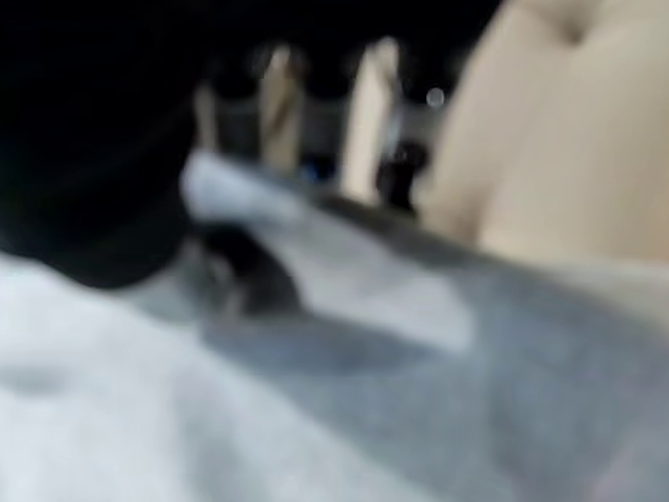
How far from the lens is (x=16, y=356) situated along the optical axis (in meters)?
0.116

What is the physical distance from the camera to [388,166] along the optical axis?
120mm

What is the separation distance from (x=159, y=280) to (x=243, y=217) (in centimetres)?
3.7

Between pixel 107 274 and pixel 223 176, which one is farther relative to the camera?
pixel 223 176

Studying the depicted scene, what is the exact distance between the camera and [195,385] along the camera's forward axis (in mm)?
109

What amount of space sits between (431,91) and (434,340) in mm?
52

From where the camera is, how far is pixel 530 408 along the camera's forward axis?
4.02 inches

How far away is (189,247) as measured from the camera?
8.2 cm

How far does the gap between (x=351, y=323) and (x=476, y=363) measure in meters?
0.028

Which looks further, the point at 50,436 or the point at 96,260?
the point at 50,436

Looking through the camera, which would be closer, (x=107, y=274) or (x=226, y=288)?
(x=107, y=274)

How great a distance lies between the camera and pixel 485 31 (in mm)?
76

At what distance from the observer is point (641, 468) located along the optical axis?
0.097 metres

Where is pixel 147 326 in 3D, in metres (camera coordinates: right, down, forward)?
(-0.046, 0.019, 0.117)

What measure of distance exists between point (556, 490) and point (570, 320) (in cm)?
3.4

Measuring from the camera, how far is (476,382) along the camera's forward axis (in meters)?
0.104

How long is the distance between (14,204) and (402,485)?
0.084 metres

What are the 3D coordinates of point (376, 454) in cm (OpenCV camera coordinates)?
(0.8, 4.2, 10.0)

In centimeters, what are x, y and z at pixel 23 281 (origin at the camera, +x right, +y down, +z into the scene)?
(-8.4, 0.8, 12.6)

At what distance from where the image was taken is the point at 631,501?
0.094 meters
